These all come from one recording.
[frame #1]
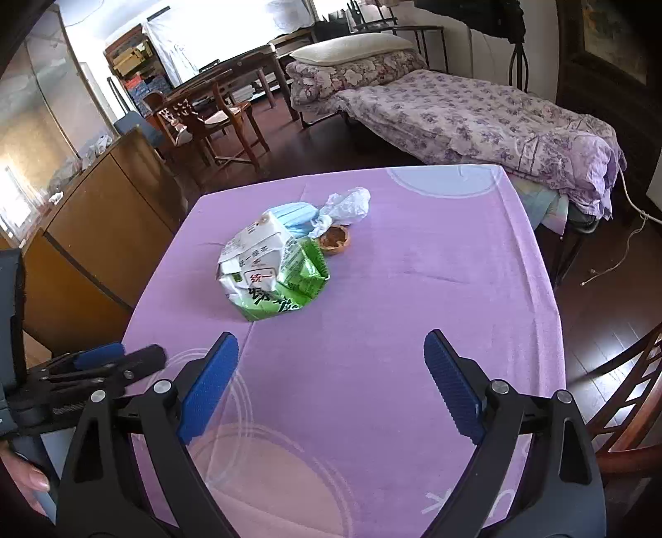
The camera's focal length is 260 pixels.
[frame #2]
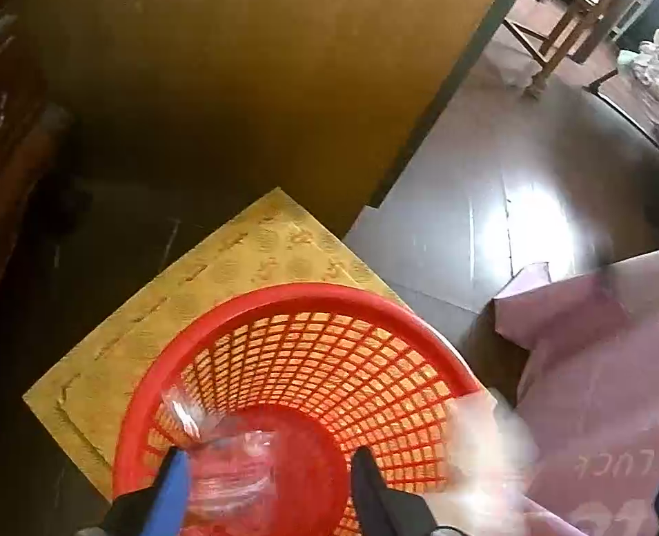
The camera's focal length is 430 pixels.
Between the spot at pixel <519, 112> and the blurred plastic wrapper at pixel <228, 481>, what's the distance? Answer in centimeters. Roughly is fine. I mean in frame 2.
123 centimetres
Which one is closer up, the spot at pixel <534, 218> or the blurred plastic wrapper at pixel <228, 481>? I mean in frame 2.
the blurred plastic wrapper at pixel <228, 481>
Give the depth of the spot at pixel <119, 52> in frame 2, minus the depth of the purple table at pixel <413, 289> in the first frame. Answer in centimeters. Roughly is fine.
20 centimetres
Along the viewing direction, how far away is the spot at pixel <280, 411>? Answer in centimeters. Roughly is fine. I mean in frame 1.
17 centimetres
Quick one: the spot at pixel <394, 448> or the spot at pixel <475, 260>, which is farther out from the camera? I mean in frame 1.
the spot at pixel <475, 260>
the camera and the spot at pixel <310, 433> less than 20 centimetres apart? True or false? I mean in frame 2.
false
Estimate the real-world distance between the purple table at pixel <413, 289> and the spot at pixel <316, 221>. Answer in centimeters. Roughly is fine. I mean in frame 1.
11 centimetres
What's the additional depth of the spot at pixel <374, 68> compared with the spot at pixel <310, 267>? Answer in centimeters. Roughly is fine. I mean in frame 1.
89 centimetres
